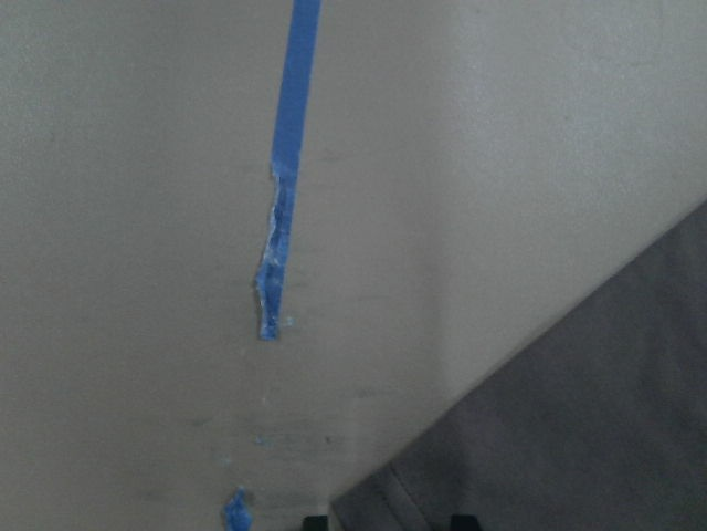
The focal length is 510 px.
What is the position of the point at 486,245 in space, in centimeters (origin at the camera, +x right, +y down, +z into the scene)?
(4.5, -0.8, 17.4)

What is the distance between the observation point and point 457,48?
18.6 cm

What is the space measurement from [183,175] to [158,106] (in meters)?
0.027

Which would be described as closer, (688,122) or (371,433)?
(371,433)

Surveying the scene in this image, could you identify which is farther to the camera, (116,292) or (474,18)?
(474,18)

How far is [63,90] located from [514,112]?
159 mm

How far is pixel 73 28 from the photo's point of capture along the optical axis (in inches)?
7.22

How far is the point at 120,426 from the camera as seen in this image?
161mm

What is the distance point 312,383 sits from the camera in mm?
165

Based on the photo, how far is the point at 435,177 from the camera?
178 mm

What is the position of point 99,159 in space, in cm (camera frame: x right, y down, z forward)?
(-8.7, -3.7, 17.5)

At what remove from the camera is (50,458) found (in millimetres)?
158

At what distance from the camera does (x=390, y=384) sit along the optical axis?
0.165 metres

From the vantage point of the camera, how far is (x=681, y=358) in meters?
0.170

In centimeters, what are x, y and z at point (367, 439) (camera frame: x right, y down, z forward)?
(0.4, 5.4, 16.2)

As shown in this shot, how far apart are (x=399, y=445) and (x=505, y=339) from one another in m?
0.049

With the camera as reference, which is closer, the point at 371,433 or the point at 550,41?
the point at 371,433

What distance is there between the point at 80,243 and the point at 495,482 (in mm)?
155

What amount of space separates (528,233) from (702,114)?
0.081 metres

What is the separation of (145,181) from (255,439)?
3.66 inches

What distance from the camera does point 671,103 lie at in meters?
0.186
